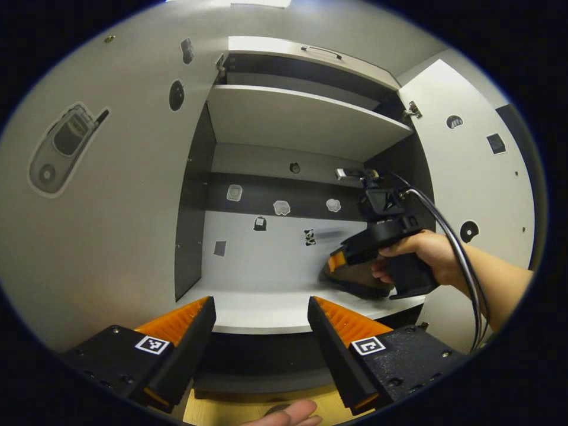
**Question:** Which of pixel (255, 325) and pixel (393, 171) is at the greater distance from the camera?
**Answer:** Pixel (393, 171).

**Question:** Could you estimate how far pixel (248, 119) is from the camera?
**Answer:** ~15.2 inches.

**Question:** From this vantage point, how far off is pixel (270, 115)?
**Answer:** ~14.6 inches.

**Question:** How much distance separates the camera from pixel (286, 82)?
**Answer:** ~16.0 inches.

**Question:** If I'm looking through this camera, how far away is pixel (392, 145)?
**Answer:** ~17.1 inches.

